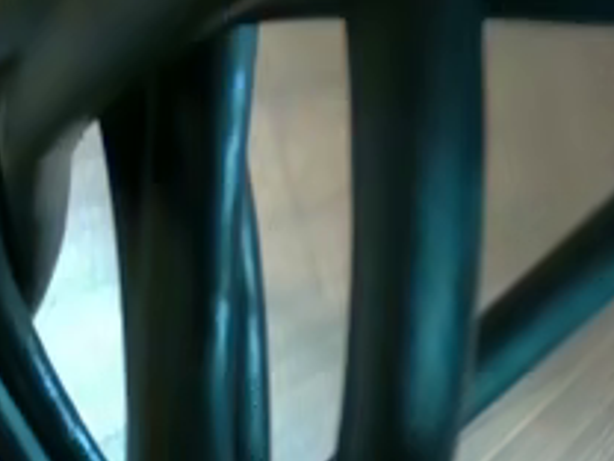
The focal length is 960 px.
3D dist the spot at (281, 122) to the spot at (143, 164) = 39.1 cm
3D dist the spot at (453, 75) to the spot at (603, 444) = 63.6 cm
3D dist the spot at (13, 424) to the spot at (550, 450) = 52.8 cm
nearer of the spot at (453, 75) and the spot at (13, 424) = the spot at (453, 75)
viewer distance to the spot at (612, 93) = 76.1 cm
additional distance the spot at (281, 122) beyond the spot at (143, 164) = 38.8 cm
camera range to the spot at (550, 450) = 59.0 cm
